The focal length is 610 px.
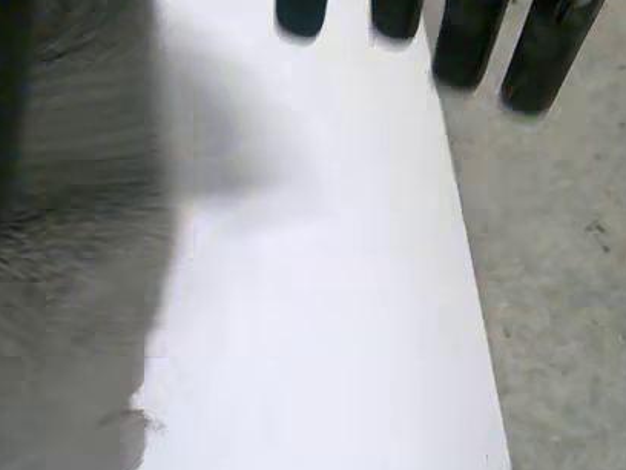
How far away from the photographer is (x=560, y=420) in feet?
1.803

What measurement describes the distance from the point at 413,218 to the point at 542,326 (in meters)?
0.161

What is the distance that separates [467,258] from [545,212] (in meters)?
0.078

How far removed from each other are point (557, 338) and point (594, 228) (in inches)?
4.03

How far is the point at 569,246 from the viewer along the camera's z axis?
524 mm

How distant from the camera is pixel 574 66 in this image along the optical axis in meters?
0.501

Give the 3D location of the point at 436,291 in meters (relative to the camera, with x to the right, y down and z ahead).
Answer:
(0.103, 0.047, 0.513)

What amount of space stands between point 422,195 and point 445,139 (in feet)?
0.238

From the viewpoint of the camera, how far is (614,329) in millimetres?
518

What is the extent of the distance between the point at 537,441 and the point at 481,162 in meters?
0.261

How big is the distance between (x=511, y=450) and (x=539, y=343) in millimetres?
110

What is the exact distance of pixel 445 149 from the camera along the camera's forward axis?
1.795 ft

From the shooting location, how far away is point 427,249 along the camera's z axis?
50.6 centimetres

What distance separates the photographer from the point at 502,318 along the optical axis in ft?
1.837

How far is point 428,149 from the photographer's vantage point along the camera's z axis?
52.3 centimetres

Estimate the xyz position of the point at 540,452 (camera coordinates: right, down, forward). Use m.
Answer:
(0.208, 0.199, 0.562)

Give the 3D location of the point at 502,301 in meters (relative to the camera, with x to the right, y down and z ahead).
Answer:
(0.172, 0.061, 0.558)

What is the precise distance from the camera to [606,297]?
0.516 meters
